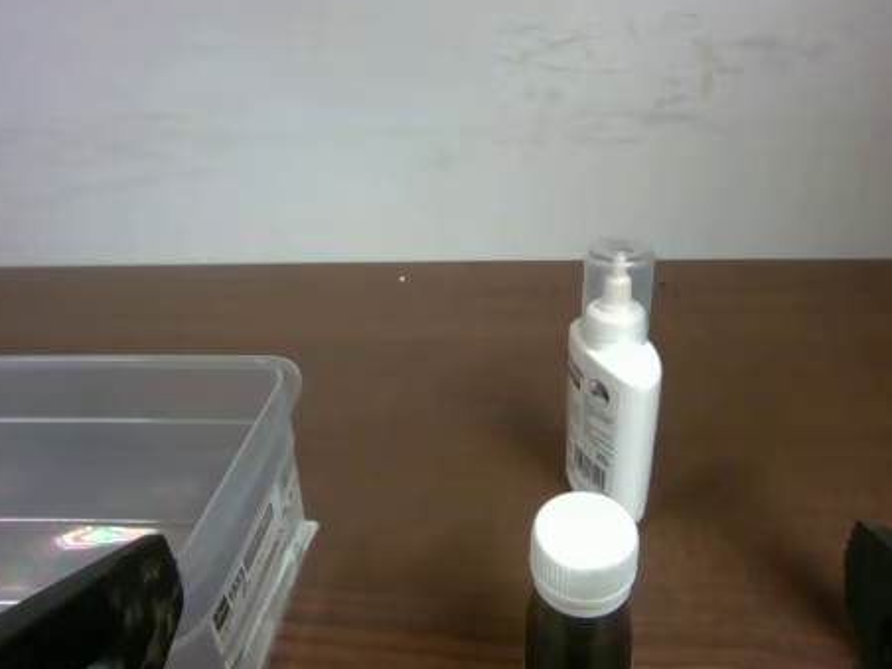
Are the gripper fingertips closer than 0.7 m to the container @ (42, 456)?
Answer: Yes
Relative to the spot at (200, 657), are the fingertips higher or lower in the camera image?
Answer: Higher
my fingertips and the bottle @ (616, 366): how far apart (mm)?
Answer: About 196 mm
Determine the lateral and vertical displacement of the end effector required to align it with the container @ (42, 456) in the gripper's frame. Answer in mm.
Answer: Left by 226 mm / down by 119 mm
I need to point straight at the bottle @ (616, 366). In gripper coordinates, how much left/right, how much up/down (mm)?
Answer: Right by 56 mm / down by 58 mm
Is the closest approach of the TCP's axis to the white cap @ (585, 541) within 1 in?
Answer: No
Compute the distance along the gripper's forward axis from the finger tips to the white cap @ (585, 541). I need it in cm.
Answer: About 6.5 cm
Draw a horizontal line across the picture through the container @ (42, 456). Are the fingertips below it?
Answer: Yes
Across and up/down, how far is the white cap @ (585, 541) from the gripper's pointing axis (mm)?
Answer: Right by 27 mm / down by 54 mm
